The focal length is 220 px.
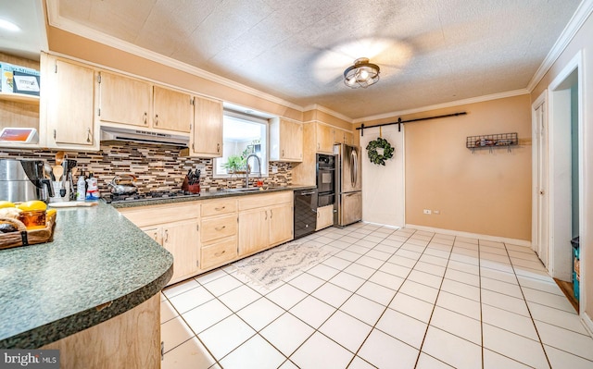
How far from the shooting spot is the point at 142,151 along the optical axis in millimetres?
2518

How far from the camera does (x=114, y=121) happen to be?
2109mm

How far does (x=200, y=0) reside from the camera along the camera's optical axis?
172 cm

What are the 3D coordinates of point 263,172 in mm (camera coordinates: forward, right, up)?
(3979, -603, 221)

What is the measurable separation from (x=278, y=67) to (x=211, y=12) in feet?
3.44

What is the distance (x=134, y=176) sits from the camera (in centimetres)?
243

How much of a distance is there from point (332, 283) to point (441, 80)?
10.5 ft

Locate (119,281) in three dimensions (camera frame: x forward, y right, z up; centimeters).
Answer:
(55, -45, -25)

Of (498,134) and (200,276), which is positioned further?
(498,134)

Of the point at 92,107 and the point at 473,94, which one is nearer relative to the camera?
the point at 92,107

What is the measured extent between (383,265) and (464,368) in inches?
55.1

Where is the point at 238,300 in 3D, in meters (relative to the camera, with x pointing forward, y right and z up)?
(2.01, -0.54, -1.07)

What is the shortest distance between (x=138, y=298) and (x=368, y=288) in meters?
2.18

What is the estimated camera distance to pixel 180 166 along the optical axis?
2.83m

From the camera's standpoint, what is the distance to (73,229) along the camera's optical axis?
3.44 feet

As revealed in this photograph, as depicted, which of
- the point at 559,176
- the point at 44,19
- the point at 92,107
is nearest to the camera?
the point at 44,19

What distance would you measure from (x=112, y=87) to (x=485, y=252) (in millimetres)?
5029

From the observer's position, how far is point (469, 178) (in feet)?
12.7

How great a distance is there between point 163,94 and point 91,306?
8.44ft

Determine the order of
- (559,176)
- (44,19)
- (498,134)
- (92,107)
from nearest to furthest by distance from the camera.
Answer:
(44,19), (92,107), (559,176), (498,134)

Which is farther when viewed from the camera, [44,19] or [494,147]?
[494,147]

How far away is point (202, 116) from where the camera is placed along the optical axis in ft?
9.04

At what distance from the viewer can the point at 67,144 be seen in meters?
1.93
